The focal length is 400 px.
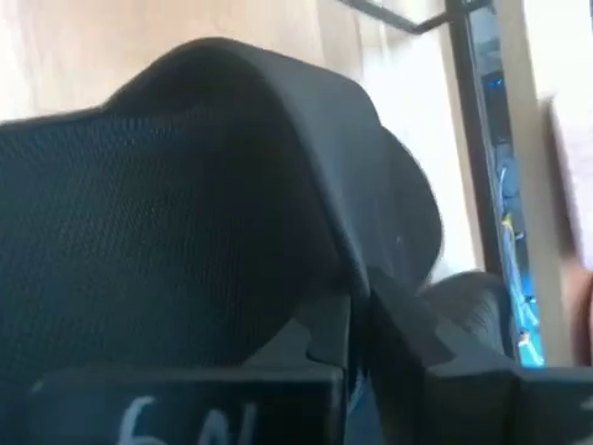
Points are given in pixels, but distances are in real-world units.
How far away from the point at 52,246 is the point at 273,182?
7.2cm

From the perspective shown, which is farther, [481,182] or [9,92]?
[481,182]

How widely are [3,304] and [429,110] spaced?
40.2 centimetres

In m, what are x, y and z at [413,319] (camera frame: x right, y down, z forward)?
(0.022, 0.018, 0.073)

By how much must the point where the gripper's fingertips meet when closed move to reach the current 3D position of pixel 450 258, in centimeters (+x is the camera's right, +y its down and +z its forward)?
(14.7, 2.0, 31.5)

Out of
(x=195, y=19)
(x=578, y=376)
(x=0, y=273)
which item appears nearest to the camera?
(x=578, y=376)

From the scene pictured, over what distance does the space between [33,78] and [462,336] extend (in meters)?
0.197

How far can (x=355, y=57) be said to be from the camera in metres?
0.342

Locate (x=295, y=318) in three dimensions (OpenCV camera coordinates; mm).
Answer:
(0, 18, 75)

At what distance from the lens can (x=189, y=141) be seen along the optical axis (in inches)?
5.64

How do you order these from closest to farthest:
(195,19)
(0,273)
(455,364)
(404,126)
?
(455,364) → (0,273) → (195,19) → (404,126)

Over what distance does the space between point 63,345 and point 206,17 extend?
0.197 meters

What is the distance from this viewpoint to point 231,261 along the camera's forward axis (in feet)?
0.457

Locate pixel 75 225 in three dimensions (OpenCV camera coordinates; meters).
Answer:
(-0.070, 0.001, 0.134)

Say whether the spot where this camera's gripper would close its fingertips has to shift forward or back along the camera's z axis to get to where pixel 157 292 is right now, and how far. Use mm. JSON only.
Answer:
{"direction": "forward", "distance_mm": 28}

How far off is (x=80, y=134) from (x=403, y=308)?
0.119 metres

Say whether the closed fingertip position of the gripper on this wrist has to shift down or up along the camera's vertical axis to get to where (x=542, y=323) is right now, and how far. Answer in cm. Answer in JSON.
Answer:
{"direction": "down", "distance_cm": 3.1}

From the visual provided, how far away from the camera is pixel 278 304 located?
132 mm

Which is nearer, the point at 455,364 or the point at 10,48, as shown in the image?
the point at 455,364

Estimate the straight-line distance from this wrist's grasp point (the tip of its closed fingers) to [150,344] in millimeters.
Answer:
72

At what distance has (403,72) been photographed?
0.393 m

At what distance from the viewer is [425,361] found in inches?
2.35

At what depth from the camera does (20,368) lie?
121 millimetres

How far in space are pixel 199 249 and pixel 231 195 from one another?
0.021 meters

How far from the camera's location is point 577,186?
0.590 ft

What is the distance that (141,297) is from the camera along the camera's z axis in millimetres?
135

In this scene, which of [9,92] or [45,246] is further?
[9,92]
